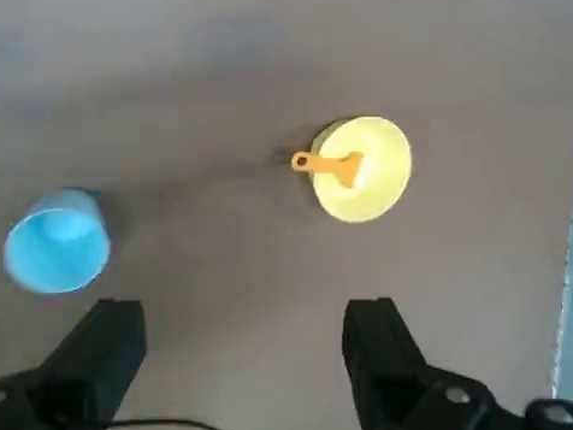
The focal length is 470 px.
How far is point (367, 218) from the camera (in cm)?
52.1
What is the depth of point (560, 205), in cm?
68.4
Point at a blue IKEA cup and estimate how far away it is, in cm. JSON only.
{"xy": [59, 247], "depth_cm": 44.6}
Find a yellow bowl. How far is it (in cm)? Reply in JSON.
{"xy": [372, 136], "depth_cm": 53.9}
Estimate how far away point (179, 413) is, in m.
0.56
